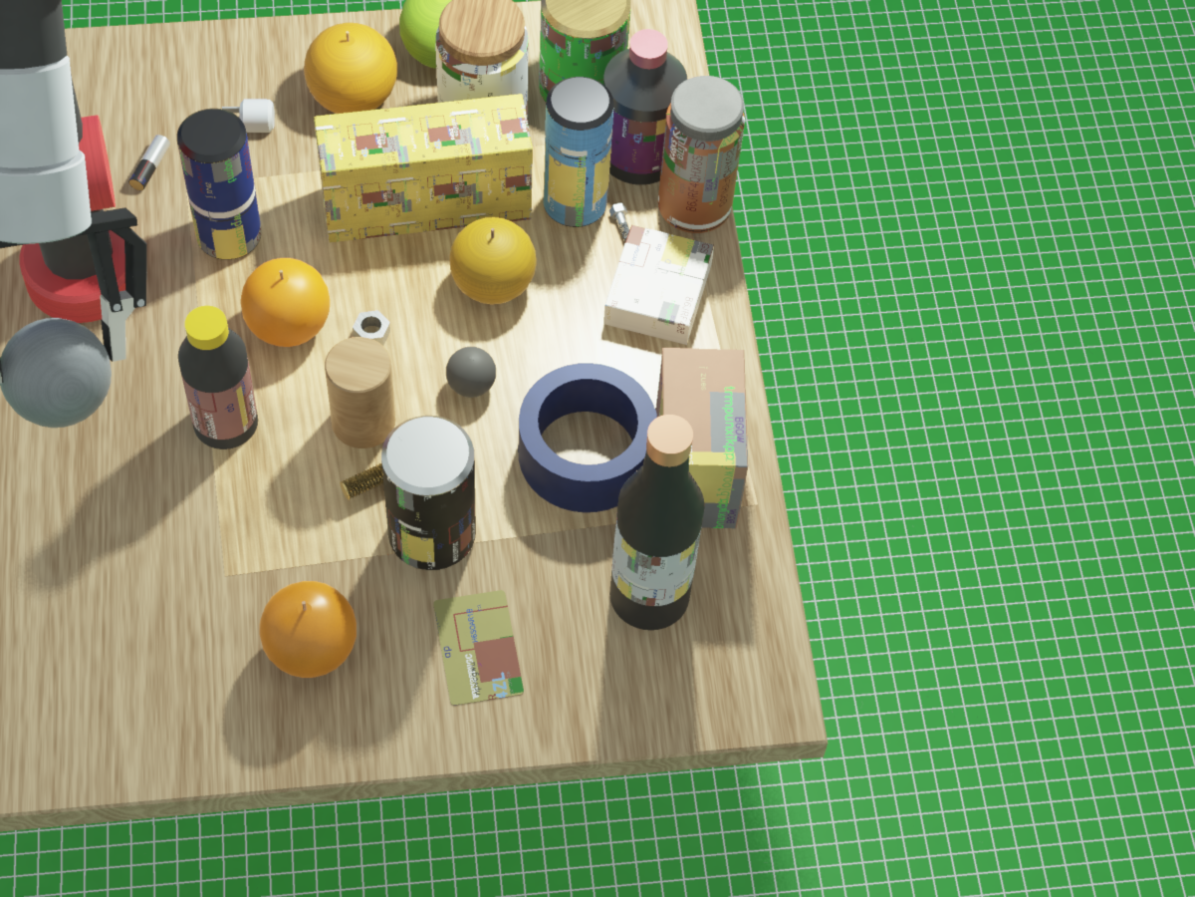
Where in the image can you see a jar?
(481, 51)

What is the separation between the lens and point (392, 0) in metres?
2.876

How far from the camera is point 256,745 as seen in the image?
157.4 cm

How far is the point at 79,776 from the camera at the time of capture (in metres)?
1.557

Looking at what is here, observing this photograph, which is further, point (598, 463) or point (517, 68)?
point (517, 68)

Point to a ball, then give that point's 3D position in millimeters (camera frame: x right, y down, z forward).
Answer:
[471, 372], at (-97, -59, 1699)

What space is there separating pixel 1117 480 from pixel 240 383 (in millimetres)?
1258

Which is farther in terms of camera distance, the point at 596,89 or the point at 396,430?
the point at 596,89

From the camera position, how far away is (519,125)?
1.752 metres

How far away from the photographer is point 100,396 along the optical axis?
133.4cm

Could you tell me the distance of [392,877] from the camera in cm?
226.8

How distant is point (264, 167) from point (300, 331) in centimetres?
19.7

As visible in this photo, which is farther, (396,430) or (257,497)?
(257,497)

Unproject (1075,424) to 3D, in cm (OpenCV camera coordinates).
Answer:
(56.0, -2.9, 258.3)

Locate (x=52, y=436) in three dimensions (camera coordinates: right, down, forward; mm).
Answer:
(-420, -10, 1698)

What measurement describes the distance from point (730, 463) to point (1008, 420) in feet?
3.465

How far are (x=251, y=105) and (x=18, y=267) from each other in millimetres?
234

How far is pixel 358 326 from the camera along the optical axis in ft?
5.721

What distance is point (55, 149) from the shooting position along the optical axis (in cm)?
126.3
